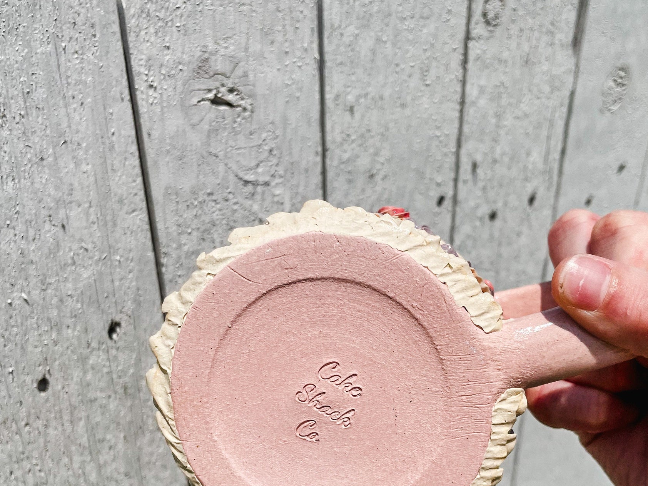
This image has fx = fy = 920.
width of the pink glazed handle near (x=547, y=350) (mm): 19
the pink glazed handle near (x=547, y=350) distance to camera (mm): 242
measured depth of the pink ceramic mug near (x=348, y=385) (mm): 238
